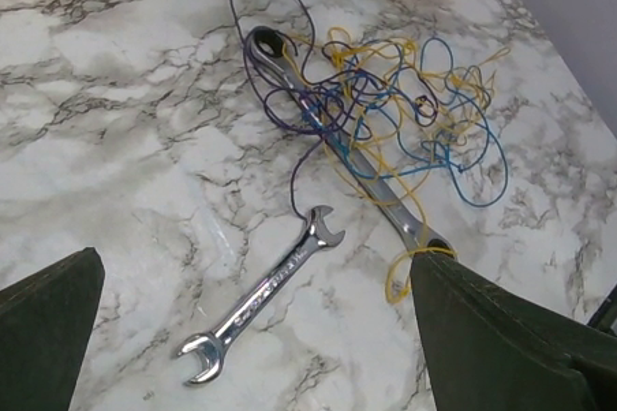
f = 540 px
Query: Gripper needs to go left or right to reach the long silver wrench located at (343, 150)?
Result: right
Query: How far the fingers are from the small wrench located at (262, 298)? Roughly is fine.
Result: 163 millimeters
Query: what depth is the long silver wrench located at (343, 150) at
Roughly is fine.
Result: 390 millimeters
